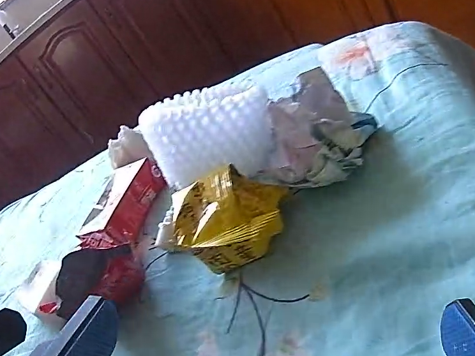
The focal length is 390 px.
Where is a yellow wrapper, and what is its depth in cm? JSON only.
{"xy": [227, 219], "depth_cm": 19.9}
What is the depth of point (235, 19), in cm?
132.7
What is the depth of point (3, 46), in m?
1.396
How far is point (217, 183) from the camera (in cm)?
20.6
